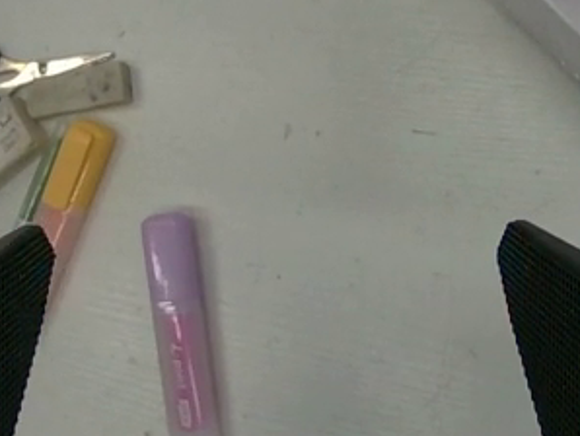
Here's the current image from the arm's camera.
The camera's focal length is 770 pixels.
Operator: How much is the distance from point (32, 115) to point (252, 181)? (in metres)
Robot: I'd say 0.120 metres.
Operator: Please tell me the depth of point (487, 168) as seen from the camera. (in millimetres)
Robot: It's roughly 337 millimetres from the lens.
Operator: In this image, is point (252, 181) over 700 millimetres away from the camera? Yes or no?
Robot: No.
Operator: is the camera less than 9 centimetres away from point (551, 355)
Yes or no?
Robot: No.
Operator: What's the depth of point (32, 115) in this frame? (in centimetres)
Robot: 38.4 centimetres or so.
